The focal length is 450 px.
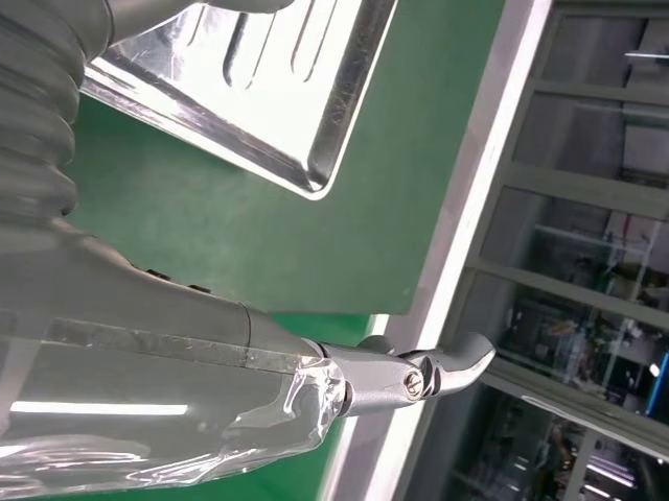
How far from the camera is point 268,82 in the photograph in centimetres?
27.5

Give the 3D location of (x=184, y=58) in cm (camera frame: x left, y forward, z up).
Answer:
(7.5, 23.4, 9.7)

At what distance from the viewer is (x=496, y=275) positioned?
8.419 feet

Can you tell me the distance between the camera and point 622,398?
2172 millimetres

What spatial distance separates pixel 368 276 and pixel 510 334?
2220 mm

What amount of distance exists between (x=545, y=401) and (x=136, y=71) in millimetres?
2535

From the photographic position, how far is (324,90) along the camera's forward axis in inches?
12.13

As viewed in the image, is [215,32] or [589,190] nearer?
[215,32]

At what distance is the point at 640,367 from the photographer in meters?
2.146

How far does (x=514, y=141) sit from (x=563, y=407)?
60.26 inches

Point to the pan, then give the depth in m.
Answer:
[248,85], 0.266 m

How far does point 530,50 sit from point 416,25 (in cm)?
235.2

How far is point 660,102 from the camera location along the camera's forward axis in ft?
7.397

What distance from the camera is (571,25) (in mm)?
2557

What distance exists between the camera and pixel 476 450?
8.154ft

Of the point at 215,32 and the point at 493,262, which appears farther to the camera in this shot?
the point at 493,262

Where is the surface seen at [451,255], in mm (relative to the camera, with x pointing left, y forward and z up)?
(-634, 2392, -26)

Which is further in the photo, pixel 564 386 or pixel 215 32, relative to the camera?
pixel 564 386
